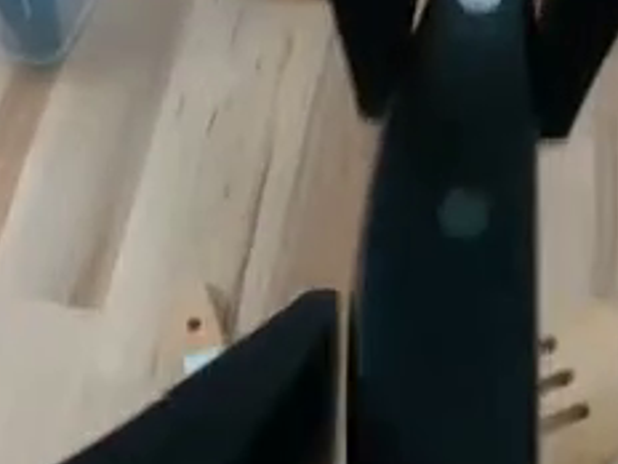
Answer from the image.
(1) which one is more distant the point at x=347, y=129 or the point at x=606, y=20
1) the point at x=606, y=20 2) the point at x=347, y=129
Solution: 2
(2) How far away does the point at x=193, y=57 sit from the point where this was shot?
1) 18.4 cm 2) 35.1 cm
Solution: 2
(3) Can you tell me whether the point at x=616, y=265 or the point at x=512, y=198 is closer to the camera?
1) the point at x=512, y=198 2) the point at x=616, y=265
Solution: 1
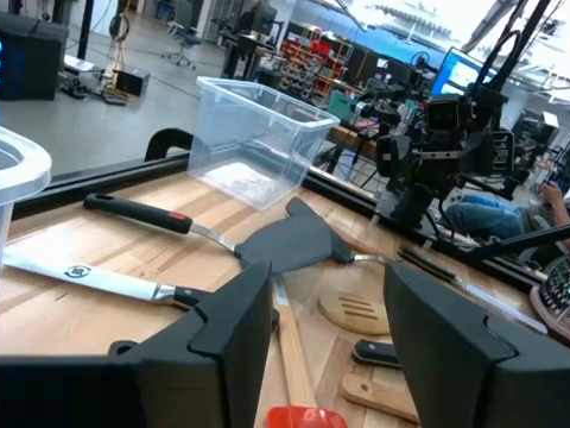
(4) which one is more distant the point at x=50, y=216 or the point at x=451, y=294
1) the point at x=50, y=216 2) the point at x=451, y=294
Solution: 1
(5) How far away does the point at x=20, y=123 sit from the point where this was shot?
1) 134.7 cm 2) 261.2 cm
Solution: 2
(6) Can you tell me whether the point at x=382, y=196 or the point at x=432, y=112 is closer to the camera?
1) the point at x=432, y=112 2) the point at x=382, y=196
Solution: 1
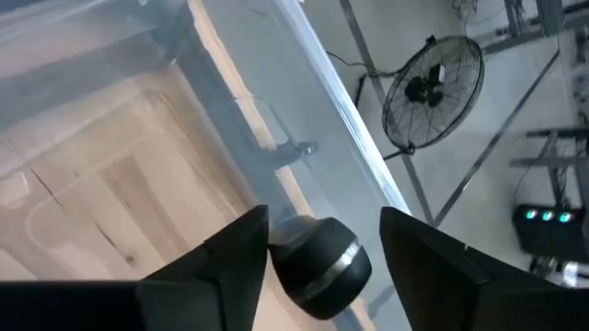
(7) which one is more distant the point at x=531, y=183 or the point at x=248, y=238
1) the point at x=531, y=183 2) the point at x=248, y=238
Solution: 1
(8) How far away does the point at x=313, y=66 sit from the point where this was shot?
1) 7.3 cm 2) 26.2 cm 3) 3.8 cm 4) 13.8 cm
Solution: 4
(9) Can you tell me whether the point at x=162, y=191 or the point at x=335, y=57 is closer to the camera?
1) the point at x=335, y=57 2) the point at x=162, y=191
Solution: 2
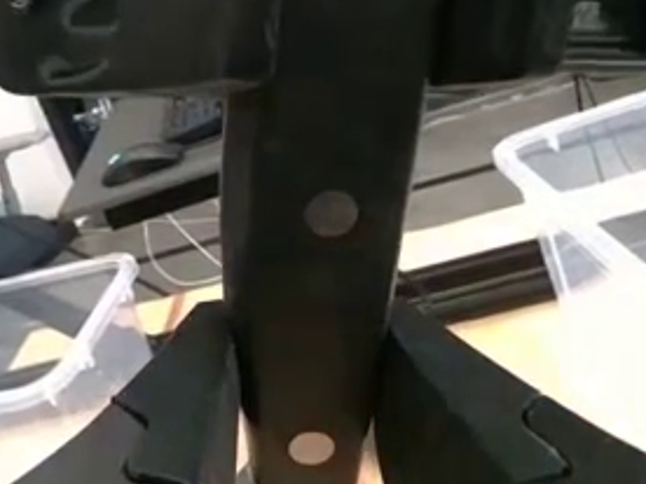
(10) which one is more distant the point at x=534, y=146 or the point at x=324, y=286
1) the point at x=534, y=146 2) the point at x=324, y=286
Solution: 1
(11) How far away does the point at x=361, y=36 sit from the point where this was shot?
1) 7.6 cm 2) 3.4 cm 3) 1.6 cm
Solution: 1
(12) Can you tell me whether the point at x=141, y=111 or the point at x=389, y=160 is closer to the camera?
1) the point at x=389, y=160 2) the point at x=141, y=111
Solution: 1
